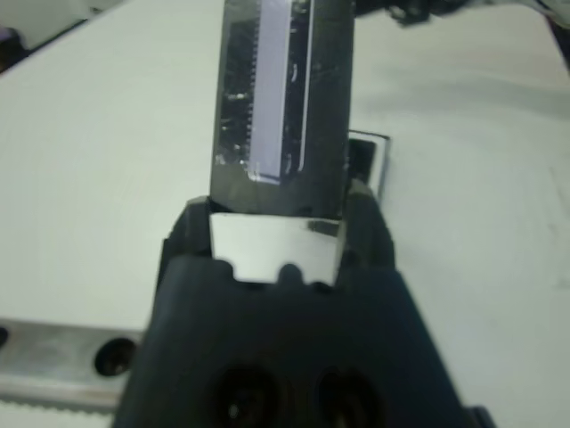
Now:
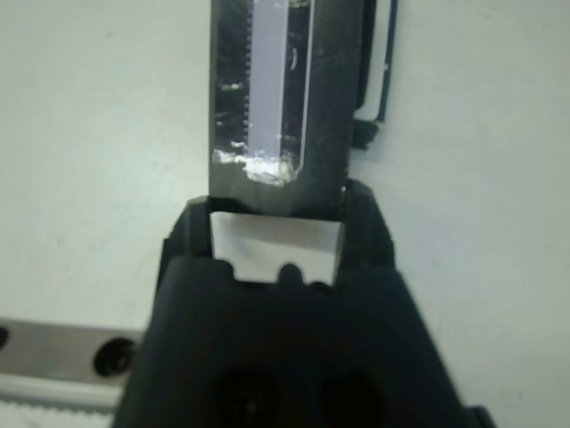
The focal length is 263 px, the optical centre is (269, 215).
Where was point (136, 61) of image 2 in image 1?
hidden
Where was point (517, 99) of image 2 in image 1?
[473, 223]
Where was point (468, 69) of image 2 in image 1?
[437, 201]
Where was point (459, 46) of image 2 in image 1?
[432, 187]
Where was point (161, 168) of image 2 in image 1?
[231, 238]
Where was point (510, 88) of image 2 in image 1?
[468, 216]
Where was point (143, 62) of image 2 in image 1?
hidden
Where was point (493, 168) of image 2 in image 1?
[456, 267]
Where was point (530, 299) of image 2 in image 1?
[488, 365]
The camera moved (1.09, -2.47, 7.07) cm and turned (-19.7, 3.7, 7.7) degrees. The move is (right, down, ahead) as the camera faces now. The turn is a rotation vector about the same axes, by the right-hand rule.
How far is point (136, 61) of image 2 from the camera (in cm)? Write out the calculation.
In image 1: hidden, so can't triangulate
Estimated depth ≈ 16.6 cm
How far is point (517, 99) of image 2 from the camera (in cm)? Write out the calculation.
In image 1: (473, 223)
Lens distortion: too large to triangulate
Estimated depth ≈ 14.6 cm
